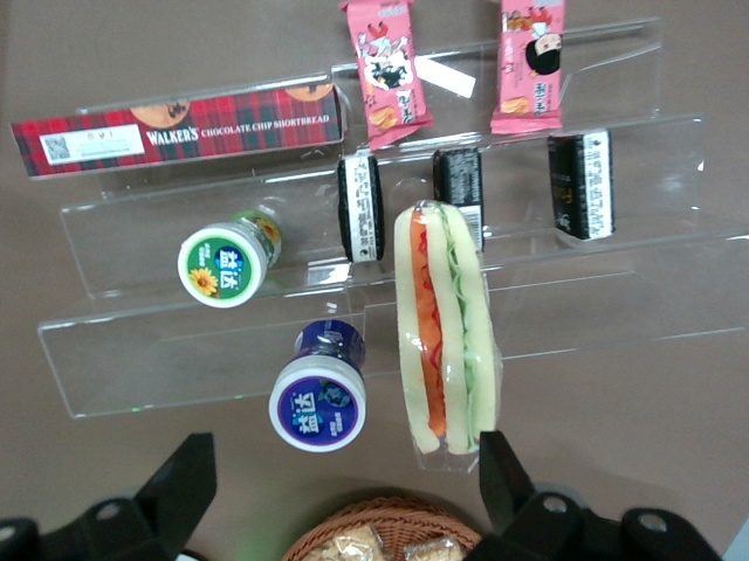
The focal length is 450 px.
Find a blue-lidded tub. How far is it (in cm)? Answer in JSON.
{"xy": [317, 399], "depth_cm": 25.0}
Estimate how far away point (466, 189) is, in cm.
30.7
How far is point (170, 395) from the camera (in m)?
0.357
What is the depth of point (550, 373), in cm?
50.7
